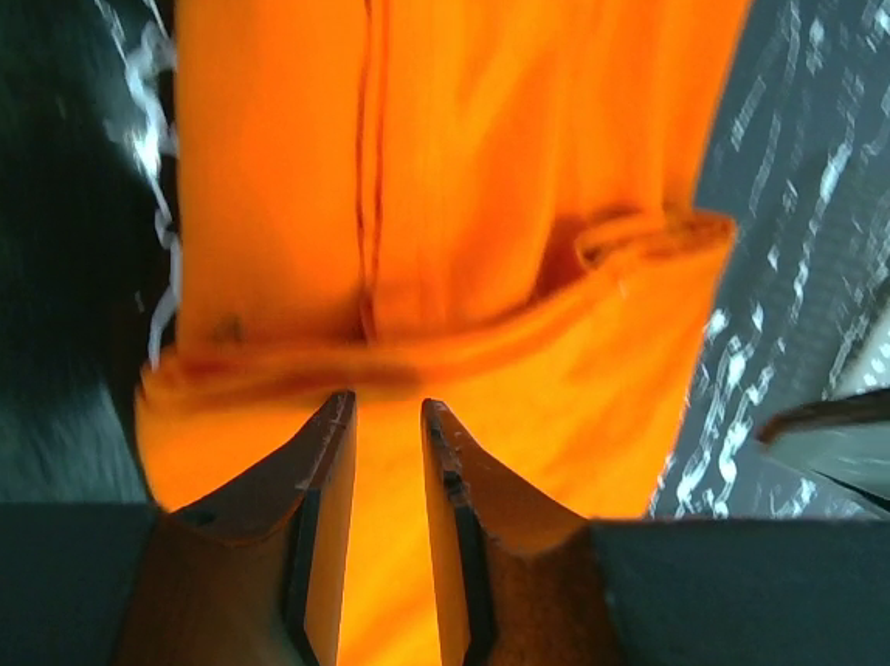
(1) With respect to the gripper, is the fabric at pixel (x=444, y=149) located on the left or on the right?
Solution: right
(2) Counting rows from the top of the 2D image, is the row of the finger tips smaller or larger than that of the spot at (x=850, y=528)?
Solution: smaller
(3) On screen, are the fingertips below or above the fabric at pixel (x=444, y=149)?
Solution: below
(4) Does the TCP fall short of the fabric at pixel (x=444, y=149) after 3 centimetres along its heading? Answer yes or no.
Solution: yes
